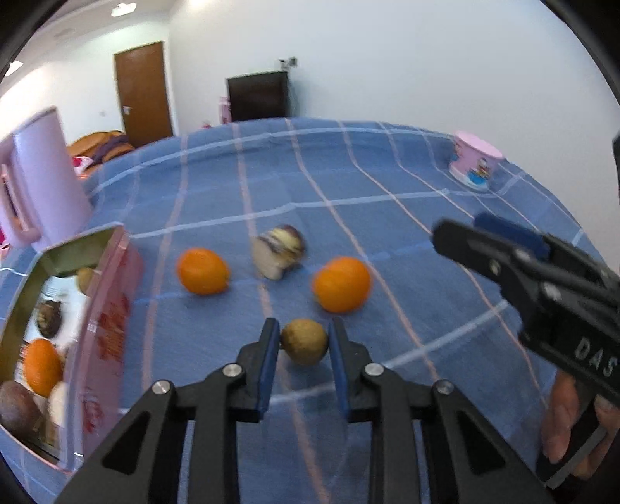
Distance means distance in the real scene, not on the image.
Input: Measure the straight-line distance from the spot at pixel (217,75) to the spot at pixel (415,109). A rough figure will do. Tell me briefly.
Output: Roughly 85 inches in a straight line.
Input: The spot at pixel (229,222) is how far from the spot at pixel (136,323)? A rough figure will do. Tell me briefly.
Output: Best guess: 5 inches.
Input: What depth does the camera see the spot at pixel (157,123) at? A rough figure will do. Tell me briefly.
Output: 116 inches.
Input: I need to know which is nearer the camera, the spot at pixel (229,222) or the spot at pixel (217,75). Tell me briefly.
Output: The spot at pixel (229,222) sits closer.
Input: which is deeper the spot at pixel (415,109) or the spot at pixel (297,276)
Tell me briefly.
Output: the spot at pixel (415,109)
